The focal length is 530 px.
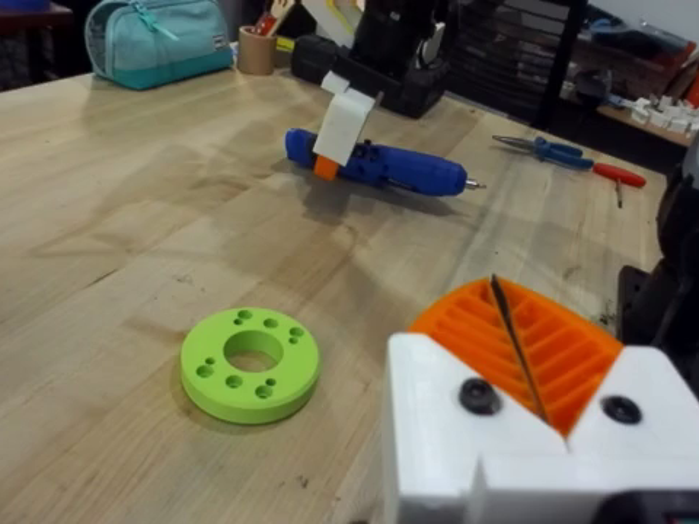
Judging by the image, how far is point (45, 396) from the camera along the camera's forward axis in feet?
1.117

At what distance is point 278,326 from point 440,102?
2.398 ft

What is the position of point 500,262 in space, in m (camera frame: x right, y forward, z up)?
(0.166, 0.578, -0.001)

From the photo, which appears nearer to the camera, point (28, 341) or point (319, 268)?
point (28, 341)

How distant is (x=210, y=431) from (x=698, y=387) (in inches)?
15.52

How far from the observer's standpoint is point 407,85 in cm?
86.9

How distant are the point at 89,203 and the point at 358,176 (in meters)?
0.297

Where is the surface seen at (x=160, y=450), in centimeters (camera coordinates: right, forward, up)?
(-11.5, 32.6, -11.5)

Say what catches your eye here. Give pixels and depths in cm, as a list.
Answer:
- teal pouch (160, 35): 76.1 cm

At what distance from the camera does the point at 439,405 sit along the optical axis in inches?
4.45

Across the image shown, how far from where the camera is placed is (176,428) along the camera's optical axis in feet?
1.114

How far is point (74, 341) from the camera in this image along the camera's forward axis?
14.93 inches

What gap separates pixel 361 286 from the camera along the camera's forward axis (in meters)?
0.494

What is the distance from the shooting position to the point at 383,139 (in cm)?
79.6

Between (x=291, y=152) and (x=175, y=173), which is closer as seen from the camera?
(x=175, y=173)

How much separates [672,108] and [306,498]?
1657 millimetres

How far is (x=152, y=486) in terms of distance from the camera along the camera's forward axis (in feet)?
1.009

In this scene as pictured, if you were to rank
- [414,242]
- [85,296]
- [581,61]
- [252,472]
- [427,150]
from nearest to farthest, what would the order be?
1. [252,472]
2. [85,296]
3. [414,242]
4. [427,150]
5. [581,61]
